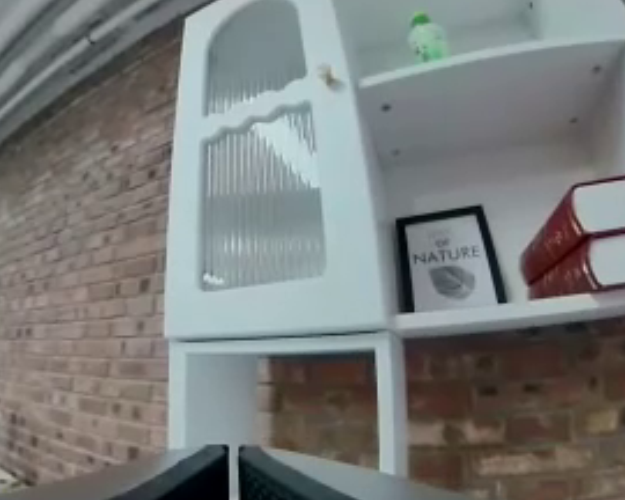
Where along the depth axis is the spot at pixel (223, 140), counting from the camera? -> It's roughly 51 centimeters from the lens.
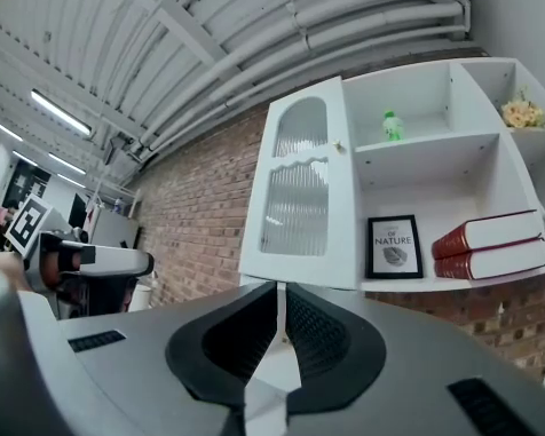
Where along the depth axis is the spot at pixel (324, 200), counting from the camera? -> It's roughly 39 centimeters from the lens.
